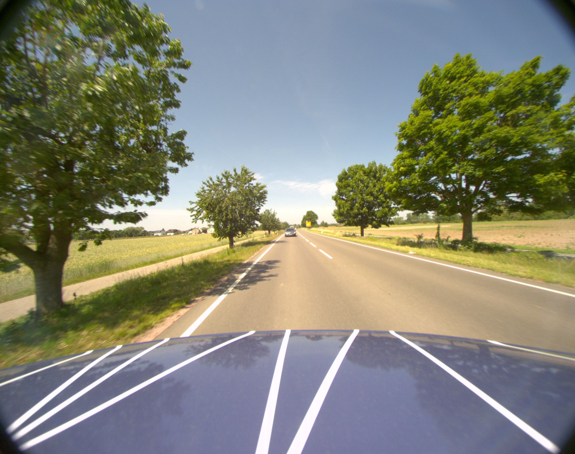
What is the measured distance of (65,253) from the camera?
192 inches

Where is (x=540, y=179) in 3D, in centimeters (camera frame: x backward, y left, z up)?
(-797, -995, 195)

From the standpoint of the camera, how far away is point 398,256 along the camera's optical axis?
33.3 feet

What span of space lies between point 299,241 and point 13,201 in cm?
1911

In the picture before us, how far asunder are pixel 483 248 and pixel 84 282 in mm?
20989

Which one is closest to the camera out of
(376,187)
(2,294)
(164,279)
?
(164,279)

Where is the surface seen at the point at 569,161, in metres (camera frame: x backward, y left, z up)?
(-7.95, -11.05, 2.67)

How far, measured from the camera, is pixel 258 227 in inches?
856

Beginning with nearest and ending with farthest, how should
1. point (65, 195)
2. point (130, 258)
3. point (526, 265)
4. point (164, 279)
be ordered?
1. point (65, 195)
2. point (164, 279)
3. point (526, 265)
4. point (130, 258)

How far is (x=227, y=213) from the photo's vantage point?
17.1 metres

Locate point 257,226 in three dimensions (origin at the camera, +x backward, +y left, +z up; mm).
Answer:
(-21753, 3391, 342)

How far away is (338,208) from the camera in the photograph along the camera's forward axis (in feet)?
87.0

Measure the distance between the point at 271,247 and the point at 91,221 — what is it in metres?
13.7

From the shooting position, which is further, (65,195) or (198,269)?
(198,269)

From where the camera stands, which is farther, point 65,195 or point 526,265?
point 526,265

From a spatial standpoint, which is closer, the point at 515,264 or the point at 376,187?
the point at 515,264

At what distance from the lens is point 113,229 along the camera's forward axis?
3.90 metres

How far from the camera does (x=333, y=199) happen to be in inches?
1120

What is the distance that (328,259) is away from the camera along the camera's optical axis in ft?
32.5

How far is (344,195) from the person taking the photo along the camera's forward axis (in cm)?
2540

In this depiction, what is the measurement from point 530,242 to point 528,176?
14627 mm

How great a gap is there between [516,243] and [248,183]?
24.4m

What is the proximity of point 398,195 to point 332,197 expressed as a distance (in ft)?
54.1
